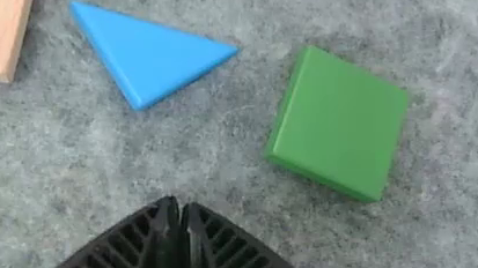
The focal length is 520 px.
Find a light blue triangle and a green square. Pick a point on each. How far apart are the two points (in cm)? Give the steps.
Light blue triangle: pixel (153, 59), depth ≈ 14.4 cm
Green square: pixel (340, 119), depth ≈ 15.2 cm
Difference across the image ≈ 5.6 cm
Depth difference = 15.2 − 14.4 = 0.8 cm
Straight-line distance = √(difference across the image² + depth difference²) = √(5.6² + 0.8²) = 5.7 cm
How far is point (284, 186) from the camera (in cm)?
15.5
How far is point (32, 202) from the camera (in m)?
0.138
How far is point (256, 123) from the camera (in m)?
0.156
